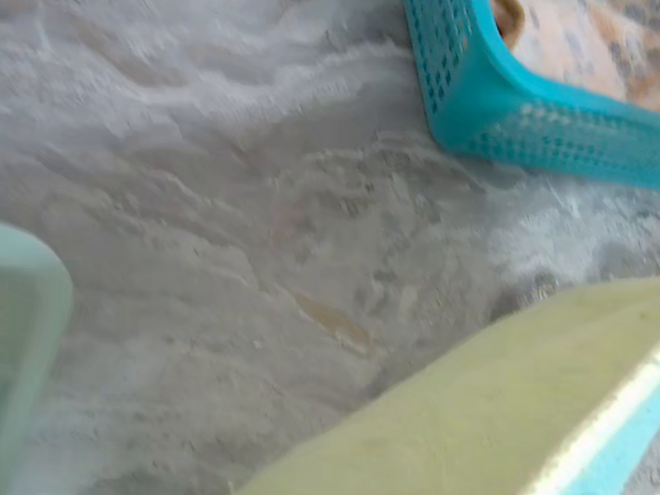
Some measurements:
Operator: Depth check: which is nearer the camera, the point at [131, 90] or the point at [560, 192]?
Robot: the point at [131, 90]
Operator: Range to the point at [38, 106], in centimetres? No need to be exact.
Robot: roughly 29 cm
Operator: which is nearer, the point at [351, 8] or the point at [572, 128]
Robot: the point at [572, 128]
Operator: distance camera the point at [158, 324]
(Unit: centimetres) No need to be exact.
Robot: roughly 26 cm
Operator: Estimate the true distance between the point at [70, 419] and the point at [38, 106]. (Unit: centimetres) No need to be exact.
Robot: roughly 13 cm
Operator: Quick sanity check: the point at [70, 419] more than 10 cm out from the camera? Answer yes or no.
Robot: yes
Operator: In three-dimensional space, how far apart are the point at [158, 324] and the point at [131, 90], in centimetres? No need to be exact.
Robot: roughly 11 cm
